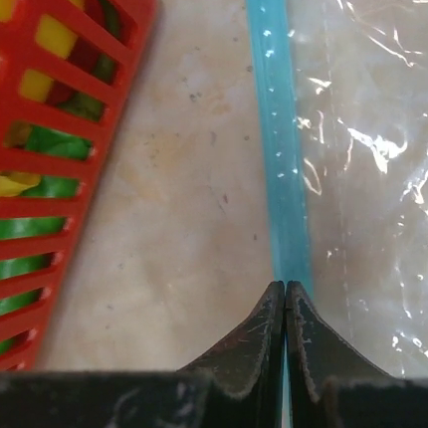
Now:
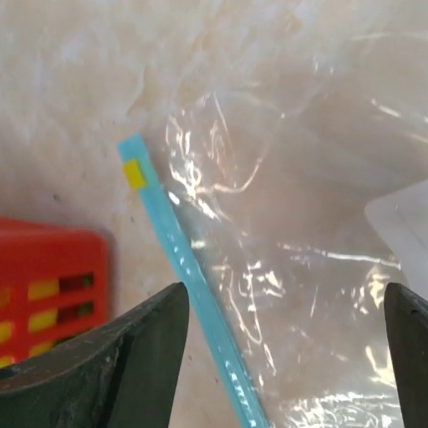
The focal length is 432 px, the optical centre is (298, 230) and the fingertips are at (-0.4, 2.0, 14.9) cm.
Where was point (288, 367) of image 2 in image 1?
[368, 239]
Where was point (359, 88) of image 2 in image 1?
out of view
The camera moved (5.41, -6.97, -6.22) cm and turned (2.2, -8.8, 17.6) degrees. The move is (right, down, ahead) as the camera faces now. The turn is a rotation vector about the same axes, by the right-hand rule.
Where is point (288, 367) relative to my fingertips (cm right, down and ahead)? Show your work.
In image 1: (368, 239)
Lens distortion: small
Without the rotation = (368, 239) rotated by (-2.2, 8.8, -17.6) degrees = (439, 223)
Shift in x = 439 − 288 = 151 px
Pixels from centre = 439 − 298 = 141 px
Depth = (focal length × move right − pixels from centre × move ahead) ÷ shift = (432 × 5.41 − 141 × (-6.22)) ÷ 151 = (2337.12 − (-877.02)) ÷ 151 = 3214.14 ÷ 151 = 21.3 cm
Right of the camera = (x − centre x) × depth ÷ focal length = (288 − 298) × 21.3 ÷ 432 = -0.5 cm
Down from the camera = (y − centre y) × depth ÷ focal length = (367 − 230) × 21.3 ÷ 432 = 6.8 cm
From the fingertips = (right, down, depth) − fingertips = (-0.5, 6.8, 21.3) − (-0.4, 2.0, 14.9) = (-0.1, 4.8, 6.4) cm
Between the fingers? no
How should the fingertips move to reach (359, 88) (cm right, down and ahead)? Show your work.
In image 1: out of view, so can't triangulate
Depth ≈ 18.6 cm
Right of the camera = (x − centre x) × depth ÷ focal length = (359 − 298) × 18.6 ÷ 432 = 2.6 cm
Down from the camera = (y − centre y) × depth ÷ focal length = (88 − 230) × 18.6 ÷ 432 = -6.1 cm
From the fingertips = (right, down, depth) − fingertips = (2.6, -6.1, 18.6) − (-0.4, 2.0, 14.9) = (3.0, -8.1, 3.7) cm
Between the fingers? no
